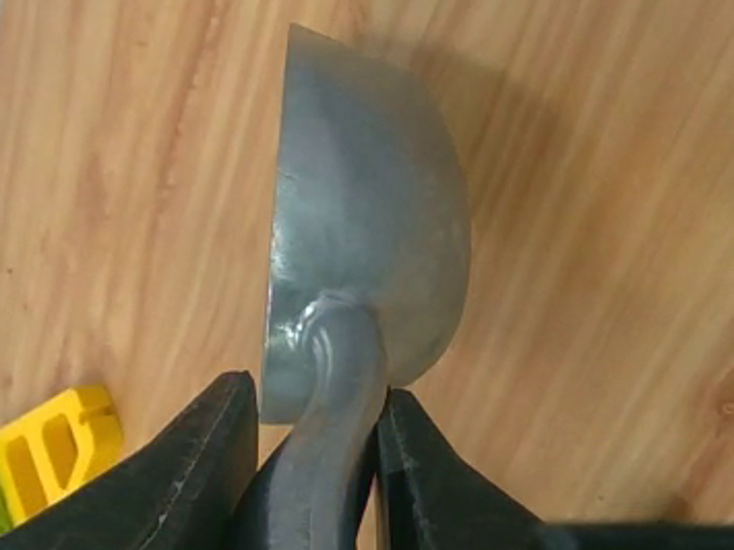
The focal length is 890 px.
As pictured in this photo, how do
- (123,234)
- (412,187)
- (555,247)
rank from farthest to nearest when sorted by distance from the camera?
(123,234) > (555,247) > (412,187)

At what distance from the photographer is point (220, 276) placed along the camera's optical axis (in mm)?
358

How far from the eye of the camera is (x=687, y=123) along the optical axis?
21.6 cm

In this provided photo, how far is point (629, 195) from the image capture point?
228 millimetres

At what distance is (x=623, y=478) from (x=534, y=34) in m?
0.12

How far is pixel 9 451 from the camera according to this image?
49.0 cm

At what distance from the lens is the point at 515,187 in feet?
0.83

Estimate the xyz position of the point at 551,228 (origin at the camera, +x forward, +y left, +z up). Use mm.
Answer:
(245, -50, 13)

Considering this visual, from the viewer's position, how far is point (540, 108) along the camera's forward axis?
0.806ft

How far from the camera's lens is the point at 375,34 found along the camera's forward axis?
11.38 inches

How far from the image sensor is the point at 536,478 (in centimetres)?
25.3

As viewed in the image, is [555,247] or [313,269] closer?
[313,269]

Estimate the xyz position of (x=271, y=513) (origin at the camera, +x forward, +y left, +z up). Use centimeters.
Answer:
(10.6, 1.2, -2.9)

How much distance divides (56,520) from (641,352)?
0.570ft

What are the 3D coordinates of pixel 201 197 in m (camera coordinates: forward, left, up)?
(0.365, 0.068, 0.032)

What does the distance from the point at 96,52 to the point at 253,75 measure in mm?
126

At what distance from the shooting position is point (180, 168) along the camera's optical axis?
1.232ft

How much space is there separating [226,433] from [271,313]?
4.2cm

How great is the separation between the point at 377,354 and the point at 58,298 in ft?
1.18

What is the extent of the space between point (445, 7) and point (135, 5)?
18.2 cm

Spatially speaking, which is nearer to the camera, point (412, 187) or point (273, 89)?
point (412, 187)

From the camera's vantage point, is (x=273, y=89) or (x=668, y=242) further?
(x=273, y=89)

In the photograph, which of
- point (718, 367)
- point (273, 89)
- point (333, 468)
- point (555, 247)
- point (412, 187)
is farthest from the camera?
point (273, 89)
